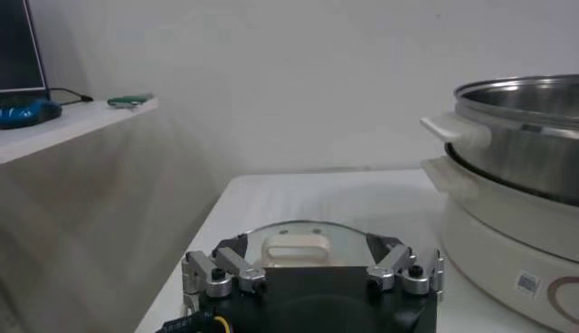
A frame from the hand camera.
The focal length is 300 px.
Compute the depth of the surface at [175, 160] in camera coordinates. Report lengths in m. Round it. Tell me briefly.
Answer: Estimated at 0.76 m.
Check if the surface at [37, 280] is closer to camera than the surface at [275, 85]. Return a boolean.
Answer: false
What is the true 3D distance from the surface at [408, 104] to the surface at [38, 250] (m)? Round it. Tell me briefly.
Answer: Just about 1.15 m.
Is the surface at [408, 104] located more distant from the camera compared to the surface at [38, 250]? Return a boolean.
Answer: false
I'm trying to tell which is farther from the camera, the surface at [14, 119] or the surface at [200, 197]. Tell me briefly.
Answer: The surface at [200, 197] is further.
How far is the surface at [200, 197] located from the surface at [175, 160] (m)? Round it. Tell me briefly.
Answer: Around 0.11 m.
Taking depth into account, what's the distance between the surface at [37, 280] and the surface at [14, 119] (m)? Round it. Tell me briefly.
Answer: Around 0.85 m.
